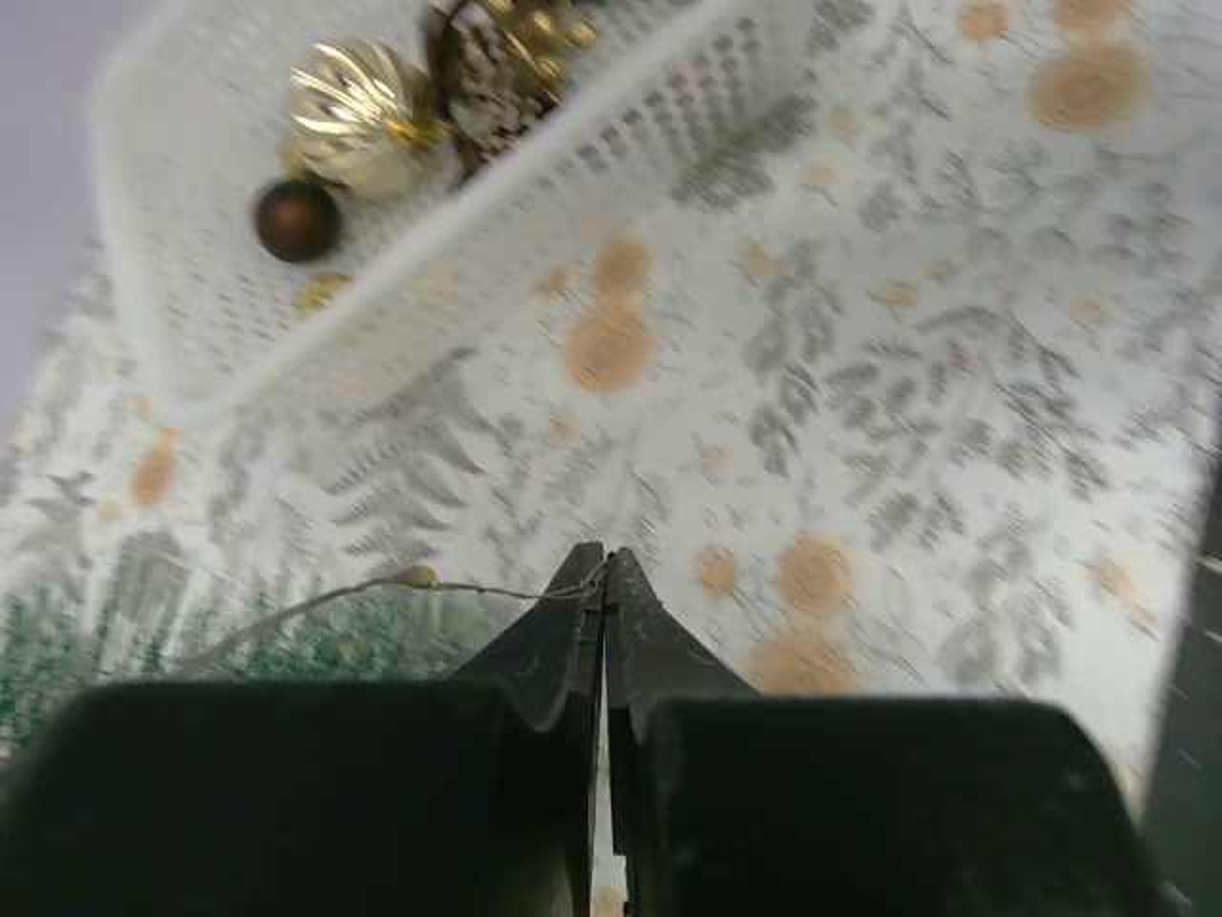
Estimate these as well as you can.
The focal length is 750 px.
To pick up the matte brown bauble at (298, 214), how wide is it across (cm)?
4.4 centimeters
How far into the scene is the matte brown bauble at (298, 214), counting from the camera (cm)?
40.2 centimeters
